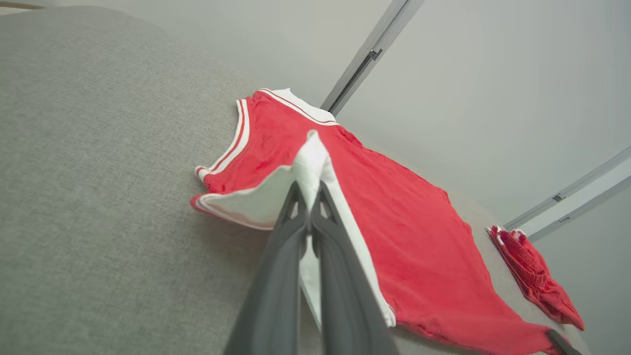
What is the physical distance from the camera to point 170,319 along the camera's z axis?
14.5 centimetres

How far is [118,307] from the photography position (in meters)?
0.134

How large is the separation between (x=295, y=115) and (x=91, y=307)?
0.310m

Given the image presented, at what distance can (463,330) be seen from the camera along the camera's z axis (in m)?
0.242

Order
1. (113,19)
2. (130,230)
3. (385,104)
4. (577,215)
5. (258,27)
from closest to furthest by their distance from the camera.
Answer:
(130,230)
(113,19)
(258,27)
(385,104)
(577,215)

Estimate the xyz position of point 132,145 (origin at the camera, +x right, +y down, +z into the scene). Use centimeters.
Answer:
(-15.4, -2.1, 20.2)

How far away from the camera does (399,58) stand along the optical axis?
27.71 inches

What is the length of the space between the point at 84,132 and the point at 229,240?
145mm

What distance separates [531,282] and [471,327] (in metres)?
0.270

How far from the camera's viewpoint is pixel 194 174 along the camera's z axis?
21.5cm

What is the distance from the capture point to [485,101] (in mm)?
773

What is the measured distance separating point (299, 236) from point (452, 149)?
38.02 inches

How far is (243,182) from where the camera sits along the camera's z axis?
228mm

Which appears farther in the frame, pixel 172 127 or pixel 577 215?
pixel 577 215

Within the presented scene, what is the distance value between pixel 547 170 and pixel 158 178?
128.9 cm

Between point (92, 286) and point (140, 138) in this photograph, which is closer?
point (92, 286)

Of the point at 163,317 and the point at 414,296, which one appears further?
the point at 414,296

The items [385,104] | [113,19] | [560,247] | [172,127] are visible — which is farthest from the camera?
[560,247]

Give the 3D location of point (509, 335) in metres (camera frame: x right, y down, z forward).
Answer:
(0.216, 0.182, 0.256)

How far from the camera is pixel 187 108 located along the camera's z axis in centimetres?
26.9

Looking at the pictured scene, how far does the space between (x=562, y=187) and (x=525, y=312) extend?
96.0 centimetres

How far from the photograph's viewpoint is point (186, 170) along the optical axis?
0.213m

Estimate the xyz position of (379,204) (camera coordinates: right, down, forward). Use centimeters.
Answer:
(8.8, 4.6, 32.9)
